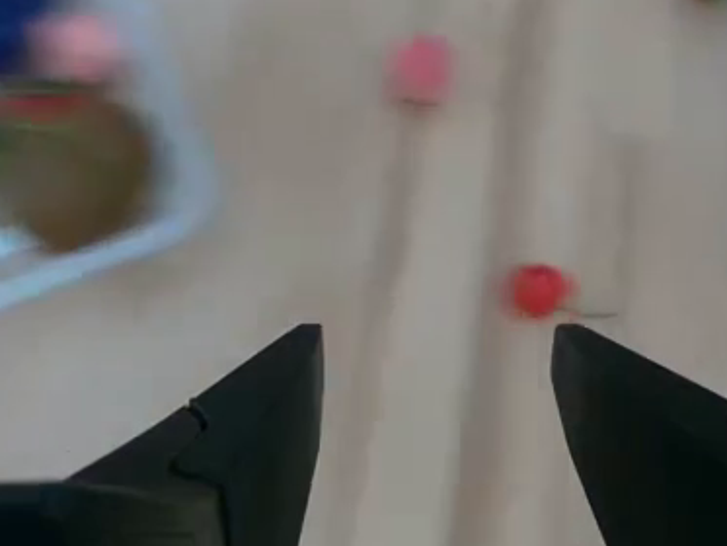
### is point (614, 531) behind point (698, 34) depth-wise
no

### So how far away from us is point (418, 507) in this picture (millimetres)? Roughly is fine. Reply in plain English.
The depth is 281 millimetres.

### How far does point (47, 98) sit from point (698, 34) (millimetres)? Roughly is fine. Reply in plain English.
Somewhere around 338 millimetres.

### Next, the distance between point (718, 533) and point (418, 507). In millimetres, please. Roughly is fine. Reply in plain English.
Approximately 232 millimetres.

### Depth to point (320, 478), please. In millimetres, please. Roughly is fine. Reply in plain English.
The camera is 278 millimetres from point (320, 478).

### Check whether point (718, 533) lies at a greater depth than point (47, 98).
no

### In this picture, how far from the camera is point (646, 22) (millimetres)? Roughly is fine. Reply in plain English.
Estimated at 340 millimetres.

